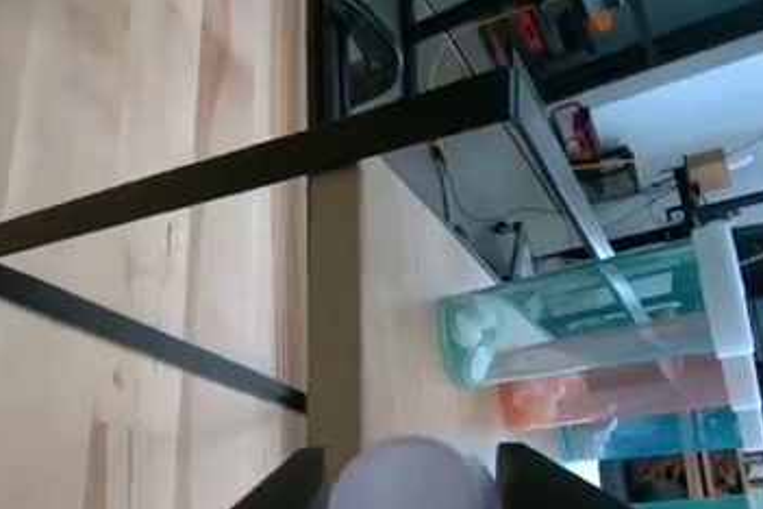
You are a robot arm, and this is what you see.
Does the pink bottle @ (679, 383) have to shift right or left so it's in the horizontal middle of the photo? left
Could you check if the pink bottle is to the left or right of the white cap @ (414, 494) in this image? right
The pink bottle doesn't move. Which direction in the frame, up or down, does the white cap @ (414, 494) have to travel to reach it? up
